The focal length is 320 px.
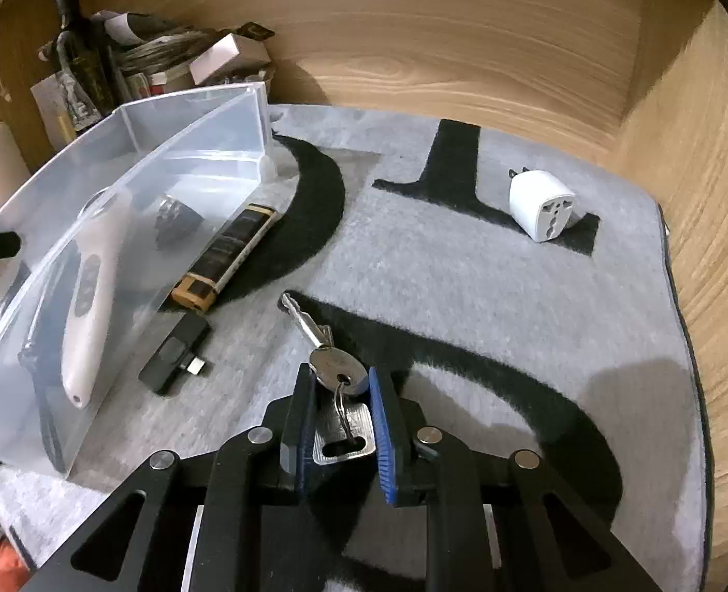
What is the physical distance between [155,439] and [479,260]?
0.619ft

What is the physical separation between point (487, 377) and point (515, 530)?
8.5 cm

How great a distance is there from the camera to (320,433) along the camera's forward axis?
4.12 inches

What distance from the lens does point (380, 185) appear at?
0.217 metres

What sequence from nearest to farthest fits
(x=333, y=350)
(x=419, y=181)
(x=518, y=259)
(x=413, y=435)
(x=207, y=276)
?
(x=413, y=435) < (x=333, y=350) < (x=207, y=276) < (x=518, y=259) < (x=419, y=181)

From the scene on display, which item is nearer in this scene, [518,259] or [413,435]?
[413,435]

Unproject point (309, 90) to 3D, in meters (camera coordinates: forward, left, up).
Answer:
(0.343, 0.064, 0.263)

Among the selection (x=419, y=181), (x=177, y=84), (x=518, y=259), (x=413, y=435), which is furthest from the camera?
(x=177, y=84)

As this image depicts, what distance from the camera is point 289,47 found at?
302mm

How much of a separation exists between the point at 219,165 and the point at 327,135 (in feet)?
0.435

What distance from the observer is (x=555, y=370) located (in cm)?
13.1

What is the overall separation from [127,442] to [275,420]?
0.086 metres

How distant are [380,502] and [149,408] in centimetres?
10.7

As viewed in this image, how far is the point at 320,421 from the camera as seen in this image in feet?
0.353

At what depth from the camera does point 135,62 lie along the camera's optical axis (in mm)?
225

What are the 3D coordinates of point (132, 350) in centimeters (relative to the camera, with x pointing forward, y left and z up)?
(13.2, 11.8, -2.8)

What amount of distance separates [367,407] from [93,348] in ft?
0.431

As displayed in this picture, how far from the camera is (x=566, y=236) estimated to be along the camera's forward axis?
0.189 metres

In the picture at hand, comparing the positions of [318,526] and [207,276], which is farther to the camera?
[207,276]

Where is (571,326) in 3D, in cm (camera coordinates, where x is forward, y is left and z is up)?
(14.6, -11.3, -1.6)

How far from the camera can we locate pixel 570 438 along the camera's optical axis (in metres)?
0.109

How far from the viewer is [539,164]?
0.232 m

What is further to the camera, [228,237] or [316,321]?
[228,237]
